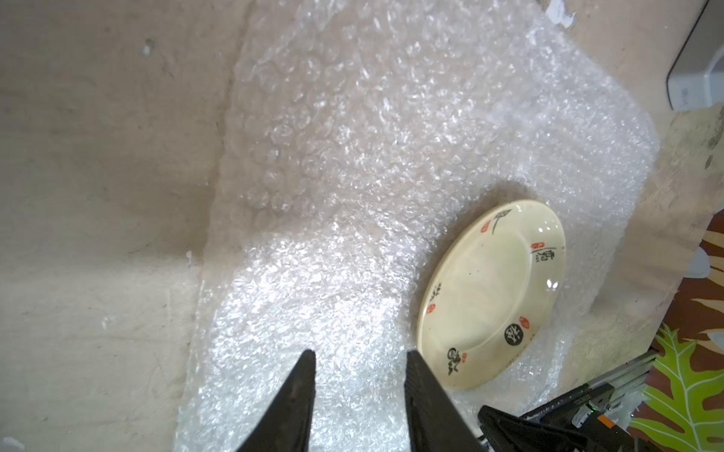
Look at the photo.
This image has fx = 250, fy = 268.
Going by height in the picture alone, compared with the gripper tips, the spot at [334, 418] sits lower.
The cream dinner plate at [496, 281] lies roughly 169 mm from the fingertips.
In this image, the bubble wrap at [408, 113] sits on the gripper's right.
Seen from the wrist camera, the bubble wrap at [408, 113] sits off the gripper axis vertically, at 75 mm up.
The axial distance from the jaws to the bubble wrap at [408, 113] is 89 mm.
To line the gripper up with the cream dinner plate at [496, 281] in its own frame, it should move 117 mm right and 52 mm down.
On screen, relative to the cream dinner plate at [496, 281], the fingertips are lower.
